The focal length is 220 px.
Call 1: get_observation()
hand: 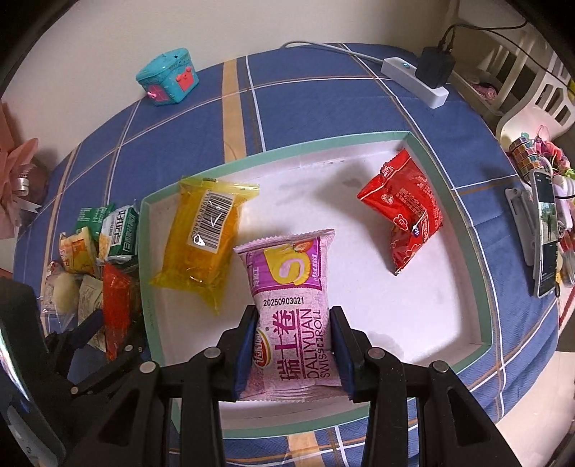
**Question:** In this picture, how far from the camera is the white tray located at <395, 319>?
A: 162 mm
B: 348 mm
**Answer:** A: 162 mm

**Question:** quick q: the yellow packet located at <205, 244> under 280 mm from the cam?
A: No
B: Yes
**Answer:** B: Yes

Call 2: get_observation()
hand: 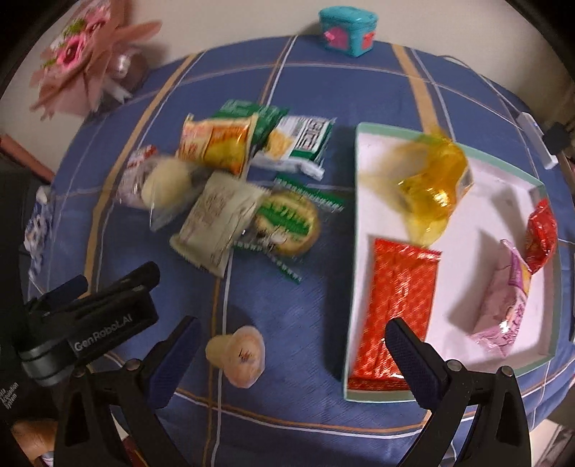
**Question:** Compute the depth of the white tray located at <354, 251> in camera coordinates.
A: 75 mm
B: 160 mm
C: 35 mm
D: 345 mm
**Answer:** B: 160 mm

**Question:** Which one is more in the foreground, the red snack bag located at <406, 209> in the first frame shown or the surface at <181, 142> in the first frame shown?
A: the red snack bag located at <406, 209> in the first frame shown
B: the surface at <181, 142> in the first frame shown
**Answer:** A: the red snack bag located at <406, 209> in the first frame shown

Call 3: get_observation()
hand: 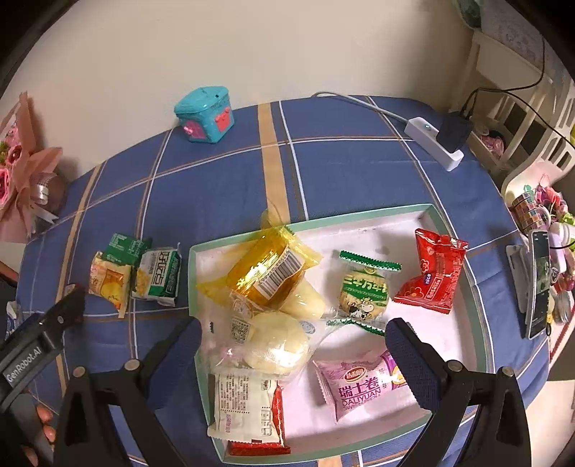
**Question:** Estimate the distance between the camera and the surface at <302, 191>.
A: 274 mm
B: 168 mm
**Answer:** A: 274 mm

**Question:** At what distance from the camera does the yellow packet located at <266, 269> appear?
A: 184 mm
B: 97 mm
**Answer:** A: 184 mm

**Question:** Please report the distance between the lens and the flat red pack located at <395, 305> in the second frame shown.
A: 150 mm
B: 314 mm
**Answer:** A: 150 mm

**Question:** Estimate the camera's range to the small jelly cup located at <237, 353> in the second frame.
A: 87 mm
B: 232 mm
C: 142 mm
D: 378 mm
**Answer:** C: 142 mm

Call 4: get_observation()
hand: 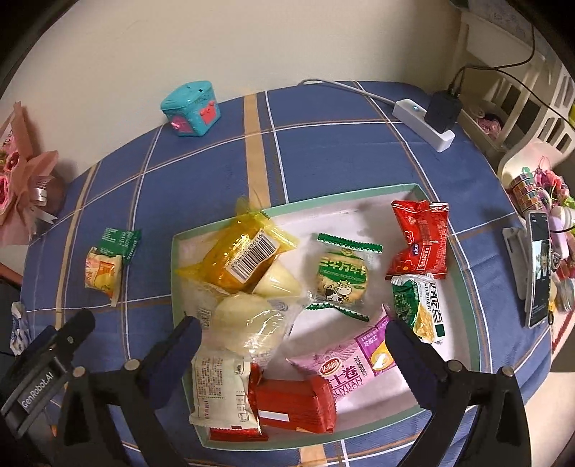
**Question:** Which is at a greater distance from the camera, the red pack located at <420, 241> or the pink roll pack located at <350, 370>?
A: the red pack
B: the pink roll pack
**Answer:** A: the red pack

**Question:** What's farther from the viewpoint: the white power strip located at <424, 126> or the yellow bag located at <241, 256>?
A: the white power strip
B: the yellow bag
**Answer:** A: the white power strip

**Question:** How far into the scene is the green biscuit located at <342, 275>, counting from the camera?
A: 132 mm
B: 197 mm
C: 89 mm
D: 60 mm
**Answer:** B: 197 mm

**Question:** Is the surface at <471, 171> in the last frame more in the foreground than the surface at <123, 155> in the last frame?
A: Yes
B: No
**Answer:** A: Yes

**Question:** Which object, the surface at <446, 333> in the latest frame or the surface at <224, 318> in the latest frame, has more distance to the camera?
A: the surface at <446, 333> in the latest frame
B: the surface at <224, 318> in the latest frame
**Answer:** A: the surface at <446, 333> in the latest frame

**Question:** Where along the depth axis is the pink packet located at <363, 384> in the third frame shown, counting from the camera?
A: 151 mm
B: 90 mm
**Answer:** A: 151 mm

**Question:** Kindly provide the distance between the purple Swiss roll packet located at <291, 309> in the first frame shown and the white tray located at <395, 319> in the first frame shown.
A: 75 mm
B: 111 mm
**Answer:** B: 111 mm

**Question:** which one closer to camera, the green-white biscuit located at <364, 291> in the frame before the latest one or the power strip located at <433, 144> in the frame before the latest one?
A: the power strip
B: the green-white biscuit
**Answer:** B: the green-white biscuit

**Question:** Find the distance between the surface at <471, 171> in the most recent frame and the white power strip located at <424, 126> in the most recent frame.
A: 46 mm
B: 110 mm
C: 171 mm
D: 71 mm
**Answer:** B: 110 mm

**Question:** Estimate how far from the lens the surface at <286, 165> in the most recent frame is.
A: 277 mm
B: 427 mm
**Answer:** A: 277 mm

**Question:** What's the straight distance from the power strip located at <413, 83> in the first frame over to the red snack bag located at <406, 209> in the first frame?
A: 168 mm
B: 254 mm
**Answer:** B: 254 mm

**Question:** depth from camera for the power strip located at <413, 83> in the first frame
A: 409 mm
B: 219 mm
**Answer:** B: 219 mm

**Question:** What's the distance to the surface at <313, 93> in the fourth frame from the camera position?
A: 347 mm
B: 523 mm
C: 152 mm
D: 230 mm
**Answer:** A: 347 mm

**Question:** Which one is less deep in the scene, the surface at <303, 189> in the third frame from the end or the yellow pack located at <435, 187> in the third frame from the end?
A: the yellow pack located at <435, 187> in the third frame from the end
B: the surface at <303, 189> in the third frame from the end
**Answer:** A: the yellow pack located at <435, 187> in the third frame from the end

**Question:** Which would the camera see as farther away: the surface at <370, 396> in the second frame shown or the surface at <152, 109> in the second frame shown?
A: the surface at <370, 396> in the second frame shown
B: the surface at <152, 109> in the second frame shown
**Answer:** B: the surface at <152, 109> in the second frame shown

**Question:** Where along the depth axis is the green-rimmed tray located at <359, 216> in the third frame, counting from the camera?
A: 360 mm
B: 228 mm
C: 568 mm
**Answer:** B: 228 mm

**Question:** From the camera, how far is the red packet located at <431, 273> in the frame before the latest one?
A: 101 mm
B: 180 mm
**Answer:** B: 180 mm

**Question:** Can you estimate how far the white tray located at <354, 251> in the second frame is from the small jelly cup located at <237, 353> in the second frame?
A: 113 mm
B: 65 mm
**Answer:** A: 113 mm

